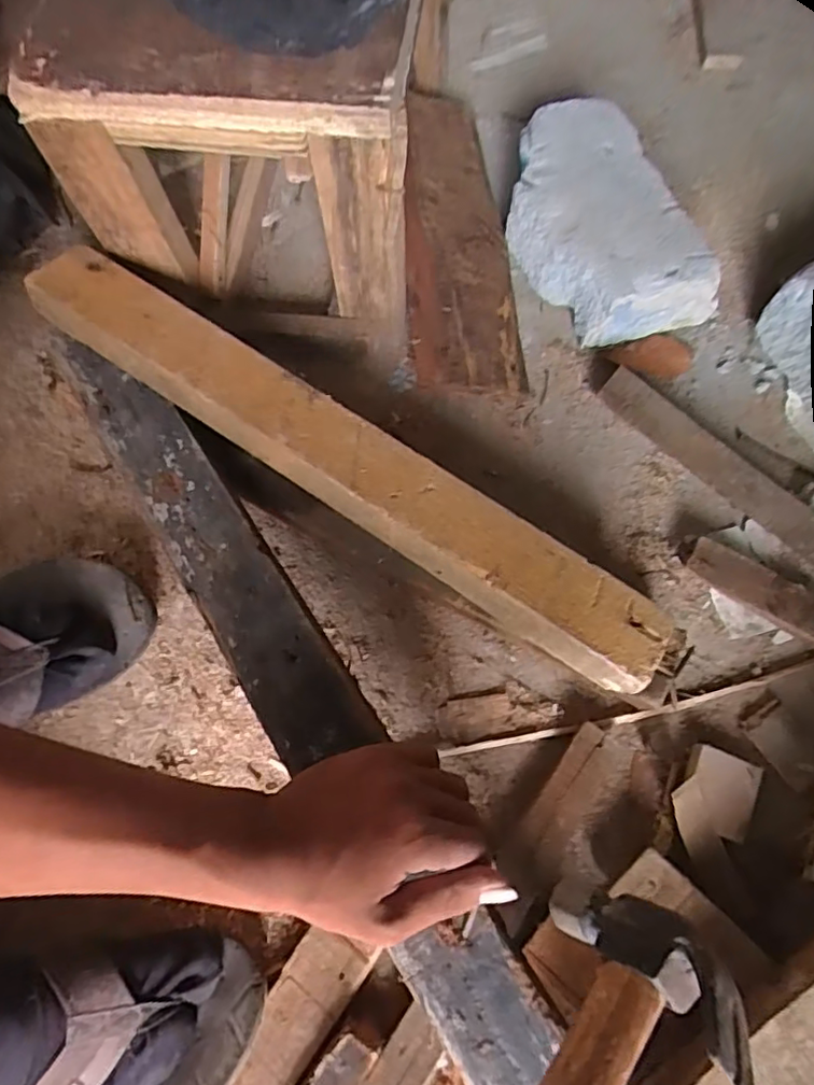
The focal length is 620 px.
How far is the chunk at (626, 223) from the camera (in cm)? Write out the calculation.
Opposite edges: (538, 108), (680, 330)
Actual size ≈ 22.9 cm
Apparent size = √((680 - 538)² + (330 - 108)²) = 264 px
Depth = focal length · actual size / apparent size = 620 · 22.9 / 264 = 53.8 cm
